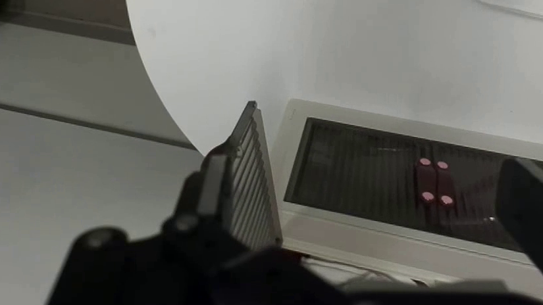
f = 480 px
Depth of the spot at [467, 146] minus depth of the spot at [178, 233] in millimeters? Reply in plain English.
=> Close to 635 millimetres.
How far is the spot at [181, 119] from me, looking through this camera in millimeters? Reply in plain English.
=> Depth: 907 millimetres.
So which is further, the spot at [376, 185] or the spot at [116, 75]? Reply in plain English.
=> It would be the spot at [116, 75].
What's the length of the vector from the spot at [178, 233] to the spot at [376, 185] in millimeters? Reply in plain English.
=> Approximately 574 millimetres.
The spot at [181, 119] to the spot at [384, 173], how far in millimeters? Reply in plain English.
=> Looks like 407 millimetres.
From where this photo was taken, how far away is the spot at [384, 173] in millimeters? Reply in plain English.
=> Estimated at 685 millimetres.
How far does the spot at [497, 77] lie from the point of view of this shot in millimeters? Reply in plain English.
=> Close to 715 millimetres.
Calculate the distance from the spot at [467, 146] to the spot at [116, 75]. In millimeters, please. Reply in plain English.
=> Just about 1128 millimetres.
